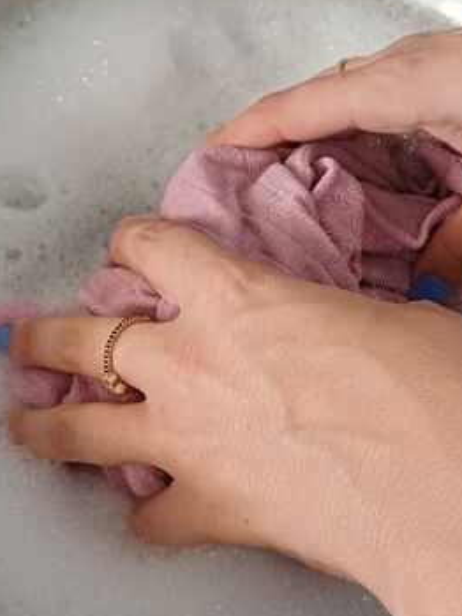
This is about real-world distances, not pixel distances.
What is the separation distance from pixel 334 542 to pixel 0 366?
0.21m

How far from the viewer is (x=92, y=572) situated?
0.50 metres

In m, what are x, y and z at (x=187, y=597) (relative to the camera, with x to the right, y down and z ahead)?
(-0.02, 0.11, 0.50)

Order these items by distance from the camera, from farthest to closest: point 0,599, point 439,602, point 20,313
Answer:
1. point 20,313
2. point 0,599
3. point 439,602

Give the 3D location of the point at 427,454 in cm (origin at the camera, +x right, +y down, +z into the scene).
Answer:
(6, 4, 37)

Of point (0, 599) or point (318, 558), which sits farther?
point (0, 599)

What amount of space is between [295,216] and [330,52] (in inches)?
7.3

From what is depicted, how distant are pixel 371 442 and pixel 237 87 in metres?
0.32

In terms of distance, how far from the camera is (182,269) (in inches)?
18.2

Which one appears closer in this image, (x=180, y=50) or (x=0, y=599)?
(x=0, y=599)

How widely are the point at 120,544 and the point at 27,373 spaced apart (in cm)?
8

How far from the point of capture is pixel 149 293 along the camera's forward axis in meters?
0.50

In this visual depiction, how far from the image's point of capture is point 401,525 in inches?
14.6

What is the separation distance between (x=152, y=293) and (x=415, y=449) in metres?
0.16

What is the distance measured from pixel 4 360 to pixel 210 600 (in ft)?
0.46

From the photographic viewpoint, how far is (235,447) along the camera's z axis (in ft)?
1.38

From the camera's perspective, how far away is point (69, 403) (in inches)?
20.0

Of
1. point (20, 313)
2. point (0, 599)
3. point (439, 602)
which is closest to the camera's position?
point (439, 602)

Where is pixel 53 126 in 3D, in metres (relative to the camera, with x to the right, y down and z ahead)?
(-0.09, -0.09, 0.64)

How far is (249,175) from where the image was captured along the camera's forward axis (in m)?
0.54

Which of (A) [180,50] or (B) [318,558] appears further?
(A) [180,50]

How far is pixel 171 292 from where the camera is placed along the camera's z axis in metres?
0.46

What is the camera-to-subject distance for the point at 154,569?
0.50 meters
